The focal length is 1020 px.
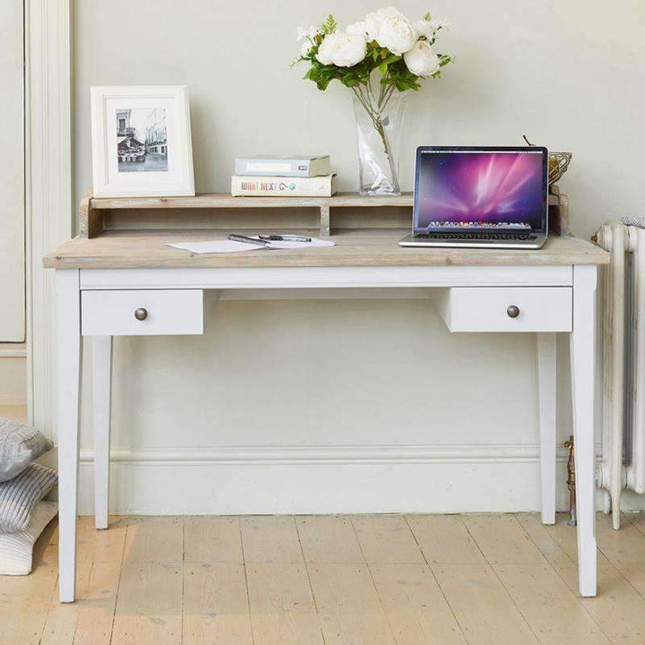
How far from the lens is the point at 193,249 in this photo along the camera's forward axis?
2.25 metres

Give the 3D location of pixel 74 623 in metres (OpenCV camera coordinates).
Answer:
(-0.53, 0.64, 2.18)

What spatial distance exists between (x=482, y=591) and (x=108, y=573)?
88cm

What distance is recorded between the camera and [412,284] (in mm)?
2223

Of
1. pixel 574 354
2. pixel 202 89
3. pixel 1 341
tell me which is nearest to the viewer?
pixel 574 354

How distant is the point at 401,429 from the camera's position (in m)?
2.82

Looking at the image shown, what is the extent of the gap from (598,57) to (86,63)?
1340 millimetres

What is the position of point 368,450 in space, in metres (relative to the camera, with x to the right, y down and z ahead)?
(0.13, 0.35, 2.82)

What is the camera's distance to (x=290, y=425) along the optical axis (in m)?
2.81

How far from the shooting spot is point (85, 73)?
8.70ft

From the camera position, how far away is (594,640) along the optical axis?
6.90 feet

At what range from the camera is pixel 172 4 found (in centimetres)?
264

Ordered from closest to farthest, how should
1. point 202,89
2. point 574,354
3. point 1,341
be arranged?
point 574,354 → point 202,89 → point 1,341

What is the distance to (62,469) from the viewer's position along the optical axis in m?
2.24

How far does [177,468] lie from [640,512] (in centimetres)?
129

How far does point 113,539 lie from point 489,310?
3.78 ft

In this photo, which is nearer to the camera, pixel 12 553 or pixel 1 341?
pixel 12 553

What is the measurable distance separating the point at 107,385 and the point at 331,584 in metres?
0.80

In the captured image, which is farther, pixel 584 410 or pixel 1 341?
pixel 1 341

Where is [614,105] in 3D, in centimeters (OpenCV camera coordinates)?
(77, -58, 272)

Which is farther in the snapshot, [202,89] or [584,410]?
[202,89]

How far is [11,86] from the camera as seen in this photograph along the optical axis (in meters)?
3.86

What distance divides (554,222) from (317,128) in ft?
2.17
